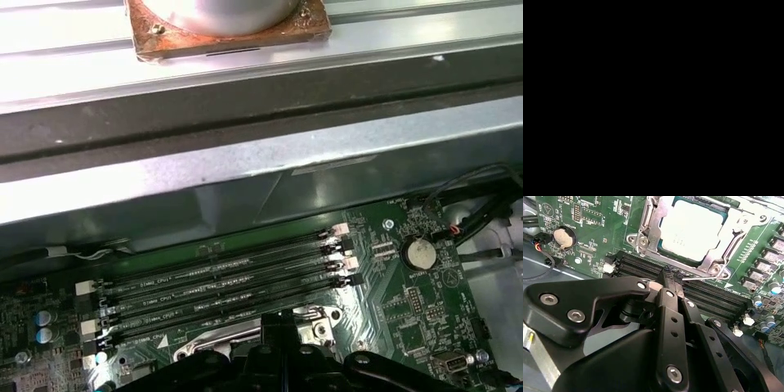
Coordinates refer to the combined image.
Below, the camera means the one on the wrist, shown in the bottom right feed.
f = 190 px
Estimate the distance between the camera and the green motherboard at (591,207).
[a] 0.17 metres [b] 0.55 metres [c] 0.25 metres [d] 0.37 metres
[a] 0.17 metres
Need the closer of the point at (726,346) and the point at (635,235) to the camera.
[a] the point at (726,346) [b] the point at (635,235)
[a] the point at (726,346)
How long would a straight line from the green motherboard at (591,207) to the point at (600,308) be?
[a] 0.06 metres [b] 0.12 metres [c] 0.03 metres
[b] 0.12 metres
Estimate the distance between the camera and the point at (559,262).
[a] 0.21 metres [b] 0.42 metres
[a] 0.21 metres
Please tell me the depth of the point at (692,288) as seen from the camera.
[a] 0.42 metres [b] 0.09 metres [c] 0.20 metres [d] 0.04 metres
[c] 0.20 metres
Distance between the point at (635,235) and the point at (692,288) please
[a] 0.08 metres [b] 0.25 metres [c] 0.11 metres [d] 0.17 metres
[a] 0.08 metres
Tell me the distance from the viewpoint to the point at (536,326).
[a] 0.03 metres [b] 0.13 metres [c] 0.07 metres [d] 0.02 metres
[c] 0.07 metres
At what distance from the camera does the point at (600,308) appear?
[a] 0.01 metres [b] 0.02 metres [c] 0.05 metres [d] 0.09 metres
[d] 0.09 metres
